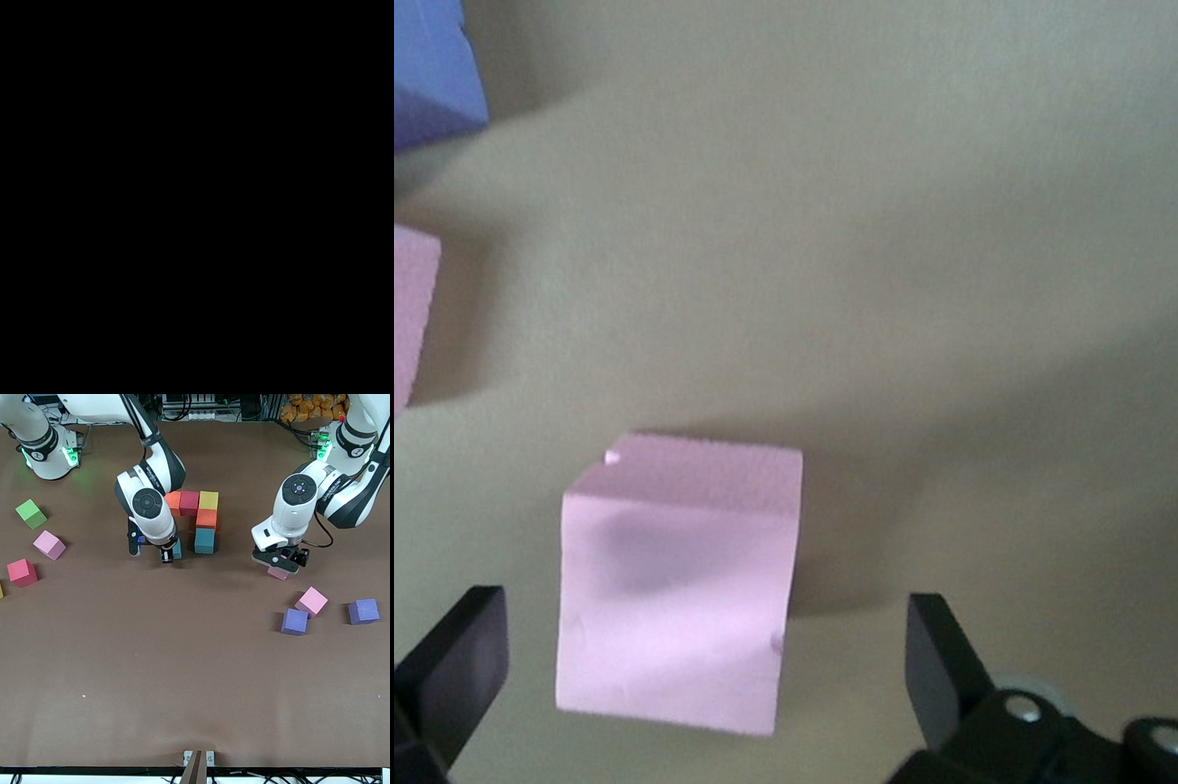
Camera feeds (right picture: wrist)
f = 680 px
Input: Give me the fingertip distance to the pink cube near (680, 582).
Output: 0.5 inches
